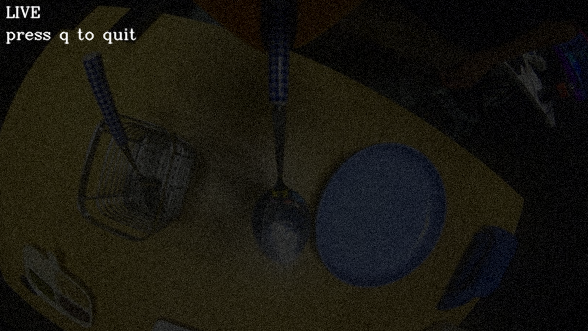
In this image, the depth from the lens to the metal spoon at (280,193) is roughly 0.163 m.
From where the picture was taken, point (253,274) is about 0.267 m away.
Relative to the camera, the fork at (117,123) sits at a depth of 0.139 m.
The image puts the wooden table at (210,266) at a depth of 0.255 m.
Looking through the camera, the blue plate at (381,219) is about 0.297 m away.
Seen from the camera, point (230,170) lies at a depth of 0.262 m.
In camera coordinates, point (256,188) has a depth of 0.268 m.
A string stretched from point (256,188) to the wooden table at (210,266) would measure 0.126 m.
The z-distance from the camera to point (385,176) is 0.296 m.
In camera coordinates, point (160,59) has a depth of 0.238 m.
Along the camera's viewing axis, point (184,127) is 0.249 m out.
